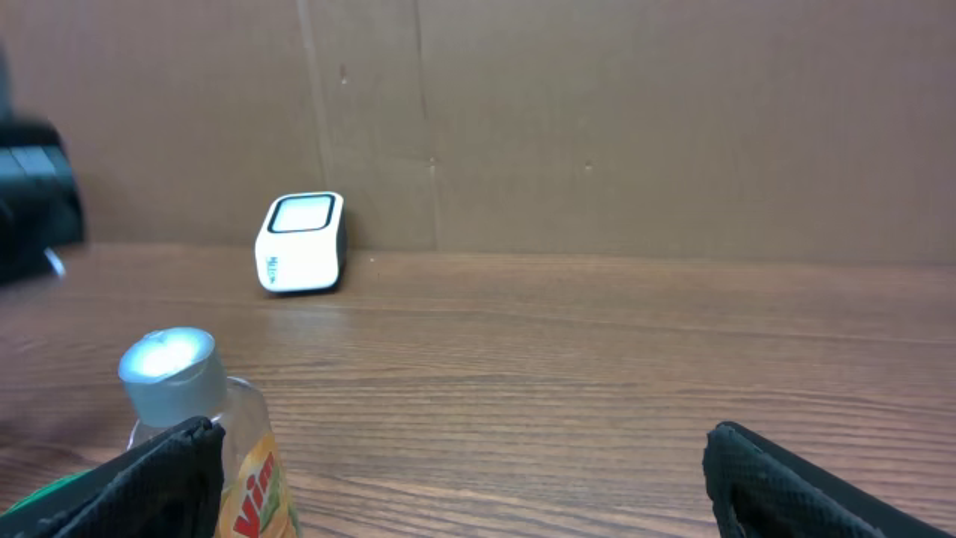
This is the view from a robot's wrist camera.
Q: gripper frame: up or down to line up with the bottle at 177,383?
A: down
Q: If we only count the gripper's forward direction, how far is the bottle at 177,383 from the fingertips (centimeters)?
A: 6.4 centimeters
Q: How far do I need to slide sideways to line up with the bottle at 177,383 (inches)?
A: 4.1 inches to the left
